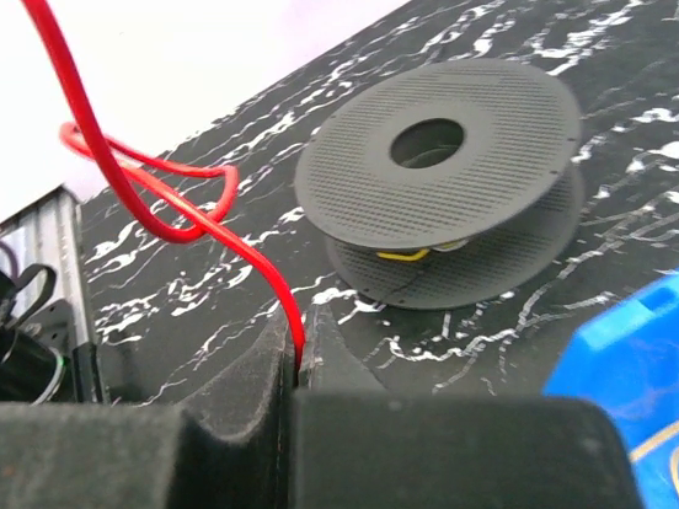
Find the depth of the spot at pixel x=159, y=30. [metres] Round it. Relative to the camera, the spot at pixel x=159, y=30 sits at a depth of 0.61 m.
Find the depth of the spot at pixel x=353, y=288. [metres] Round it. Relative to the camera, the spot at pixel x=353, y=288 sits at a depth of 0.40 m.
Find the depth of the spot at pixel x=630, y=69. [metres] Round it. Relative to the camera, the spot at pixel x=630, y=69 sits at a depth of 0.45 m.
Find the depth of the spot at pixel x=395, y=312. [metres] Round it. Relative to the camera, the spot at pixel x=395, y=312 sits at a depth of 0.37 m.
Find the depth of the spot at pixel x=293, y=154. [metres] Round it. Relative to the camera, the spot at pixel x=293, y=154 sits at a depth of 0.54 m.
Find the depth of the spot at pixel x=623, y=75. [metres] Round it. Relative to the camera, the spot at pixel x=623, y=75 sits at a depth of 0.45 m.
